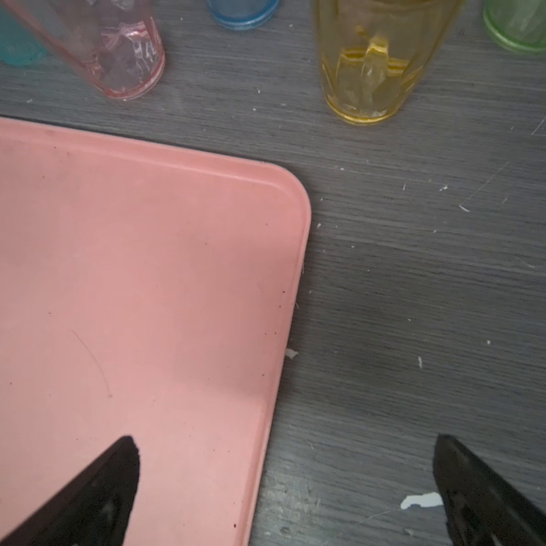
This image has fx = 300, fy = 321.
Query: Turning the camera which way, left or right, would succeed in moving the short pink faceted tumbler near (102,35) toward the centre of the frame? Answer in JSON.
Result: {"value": "left"}
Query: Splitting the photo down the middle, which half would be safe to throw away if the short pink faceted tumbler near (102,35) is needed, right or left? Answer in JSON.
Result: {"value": "right"}
